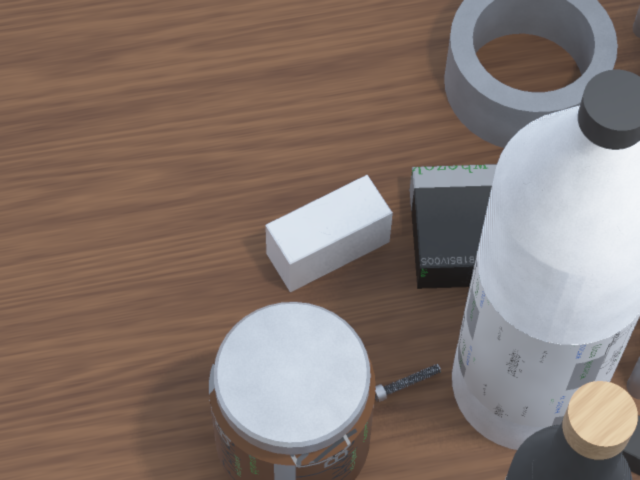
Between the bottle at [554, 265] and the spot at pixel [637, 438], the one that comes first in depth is the bottle at [554, 265].
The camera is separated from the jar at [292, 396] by 33 inches.
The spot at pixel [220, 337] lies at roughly 38 inches from the camera.
